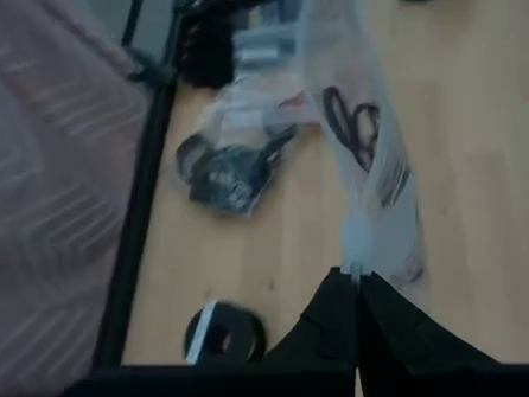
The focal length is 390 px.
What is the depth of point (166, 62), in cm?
52.7
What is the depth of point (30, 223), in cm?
93.4
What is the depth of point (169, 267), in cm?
41.5
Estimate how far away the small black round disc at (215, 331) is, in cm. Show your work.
Physical span: about 7.0 cm
Edge pixels: (185, 333), (265, 329)
Span in the image = sqrt((265 - 185)^2 + (333 - 329)^2) = 80 px
Depth = focal length * physical span / span in the image = 390 * 7.0 / 80 = 34.1 cm
